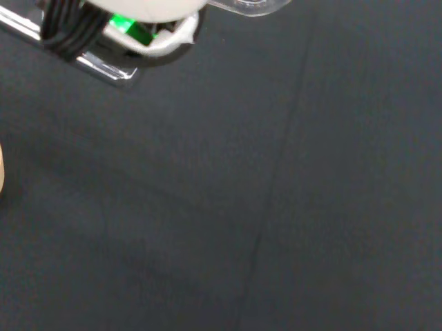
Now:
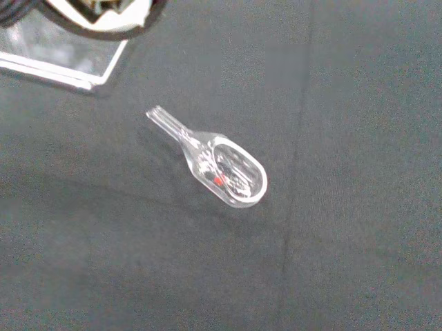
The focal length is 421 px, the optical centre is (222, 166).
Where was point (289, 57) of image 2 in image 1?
[282, 85]
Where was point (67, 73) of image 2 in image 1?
[98, 61]
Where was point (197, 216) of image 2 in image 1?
[193, 209]
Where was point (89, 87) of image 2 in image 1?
[116, 78]
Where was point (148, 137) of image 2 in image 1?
[161, 134]
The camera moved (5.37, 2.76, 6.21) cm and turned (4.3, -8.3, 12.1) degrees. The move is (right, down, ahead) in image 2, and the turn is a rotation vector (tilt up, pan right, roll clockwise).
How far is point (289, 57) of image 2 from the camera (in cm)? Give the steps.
Match in image 1: (282, 85)
Lens distortion: small
Corrected for the turn = (282, 85) rotated by (-4.3, 8.3, -12.1) degrees = (329, 98)
Disparity in y = 98 − 57 = 41 px
Pixels from centre = 98 − 166 = -68 px
Depth = (focal length × move down − pixels from centre × move ahead) ÷ disparity = (421 × 2.76 − (-68) × 6.21) ÷ 41 = (1161.96 − (-422.28)) ÷ 41 = 1584.24 ÷ 41 = 38.6 cm
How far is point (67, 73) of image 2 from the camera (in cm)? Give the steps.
Match in image 1: (98, 61)
Lens distortion: small
Corrected for the turn = (98, 61) rotated by (-4.3, 8.3, -12.1) degrees = (148, 117)
Disparity in x = 148 − 67 = 81 px
Pixels from centre = 148 − 222 = -74 px
Depth = (focal length × move right − pixels from centre × move ahead) ÷ disparity = (421 × 5.37 − (-74) × 6.21) ÷ 81 = (2260.77 − (-459.54)) ÷ 81 = 2720.31 ÷ 81 = 33.6 cm
